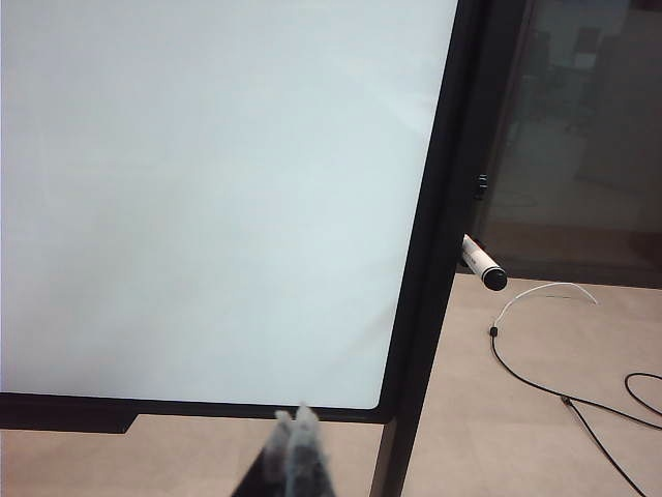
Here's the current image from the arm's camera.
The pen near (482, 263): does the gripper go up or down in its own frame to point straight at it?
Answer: down
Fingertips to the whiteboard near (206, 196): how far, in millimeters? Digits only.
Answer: 272
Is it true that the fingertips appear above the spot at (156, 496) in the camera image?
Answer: yes
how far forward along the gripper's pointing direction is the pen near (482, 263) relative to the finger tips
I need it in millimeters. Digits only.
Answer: 212
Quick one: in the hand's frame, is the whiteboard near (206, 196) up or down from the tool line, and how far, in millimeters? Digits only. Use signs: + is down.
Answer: +66
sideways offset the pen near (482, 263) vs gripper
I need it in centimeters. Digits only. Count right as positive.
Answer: +10.5
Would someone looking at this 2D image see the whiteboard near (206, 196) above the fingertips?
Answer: yes
